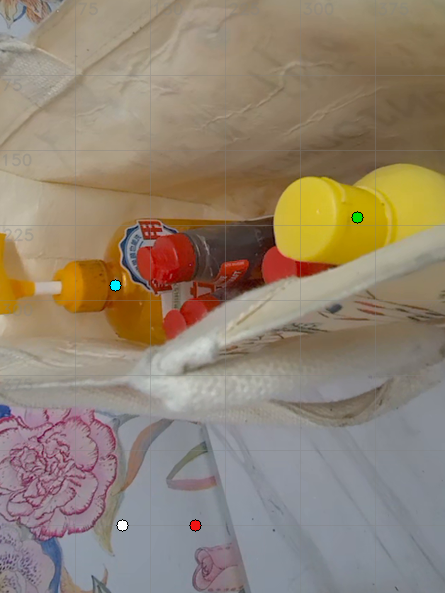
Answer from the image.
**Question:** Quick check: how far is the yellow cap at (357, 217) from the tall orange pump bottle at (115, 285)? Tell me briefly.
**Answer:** ~0.216 meters

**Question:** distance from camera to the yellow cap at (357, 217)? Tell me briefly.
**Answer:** It's 0.141 meters away.

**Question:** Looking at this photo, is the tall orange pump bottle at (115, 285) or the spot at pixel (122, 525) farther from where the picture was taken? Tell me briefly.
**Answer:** It would be the spot at pixel (122, 525).

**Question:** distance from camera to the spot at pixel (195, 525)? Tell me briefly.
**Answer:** Its depth is about 0.632 meters.

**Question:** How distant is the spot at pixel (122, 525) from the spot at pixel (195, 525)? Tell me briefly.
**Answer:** Best guess: 0.084 meters.

